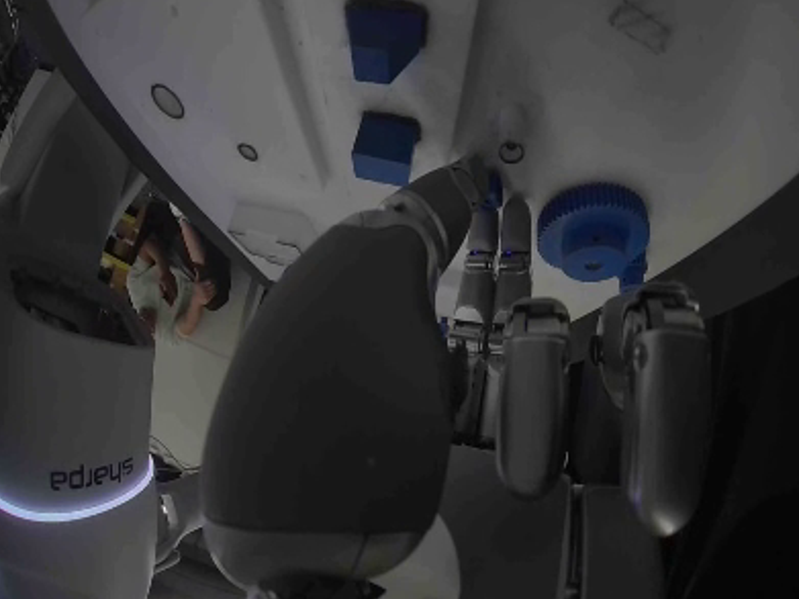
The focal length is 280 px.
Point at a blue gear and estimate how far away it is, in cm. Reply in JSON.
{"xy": [595, 225], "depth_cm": 11.5}
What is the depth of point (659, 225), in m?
0.12
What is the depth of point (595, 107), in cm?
8.1
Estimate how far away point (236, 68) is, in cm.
8.3
